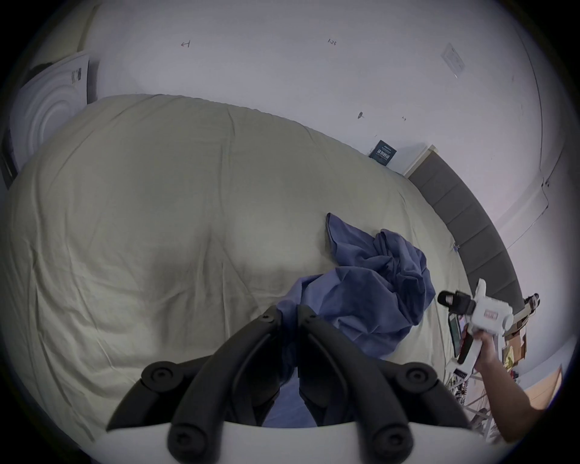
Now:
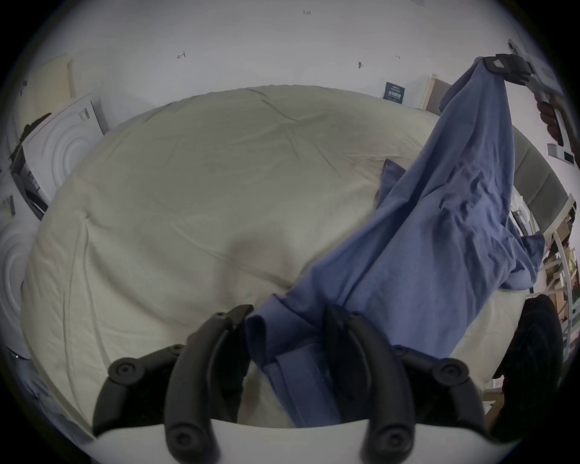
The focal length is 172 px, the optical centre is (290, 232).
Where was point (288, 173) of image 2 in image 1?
[172, 309]
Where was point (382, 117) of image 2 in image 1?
[343, 201]
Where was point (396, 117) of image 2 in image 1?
[363, 199]
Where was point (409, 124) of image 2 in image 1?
[373, 210]
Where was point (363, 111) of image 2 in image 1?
[325, 187]
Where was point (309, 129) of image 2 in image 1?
[228, 231]
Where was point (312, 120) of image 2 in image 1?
[244, 208]
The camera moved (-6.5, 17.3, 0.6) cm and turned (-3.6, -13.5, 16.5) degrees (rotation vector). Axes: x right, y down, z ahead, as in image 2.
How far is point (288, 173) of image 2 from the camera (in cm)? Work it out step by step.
Same point in image 1: (172, 309)
Lens distortion: too large to triangulate
Depth ~ 18.2 cm
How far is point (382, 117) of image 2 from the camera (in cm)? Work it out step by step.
Same point in image 1: (343, 201)
Lens distortion: too large to triangulate
Depth ~ 37.2 cm
